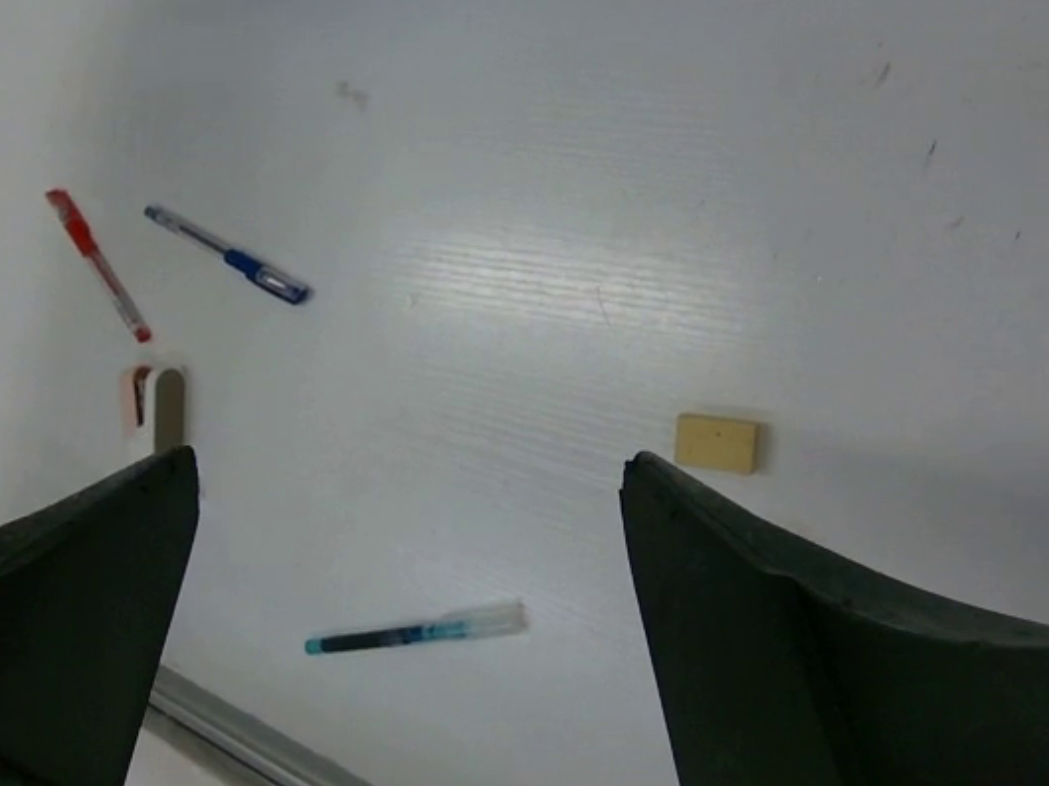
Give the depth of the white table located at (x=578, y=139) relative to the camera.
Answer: about 36.8 centimeters
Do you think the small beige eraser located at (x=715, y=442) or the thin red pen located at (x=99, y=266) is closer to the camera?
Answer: the small beige eraser
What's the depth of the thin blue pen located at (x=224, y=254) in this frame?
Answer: about 48.0 centimeters
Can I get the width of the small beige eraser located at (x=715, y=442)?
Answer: about 2.3 centimeters
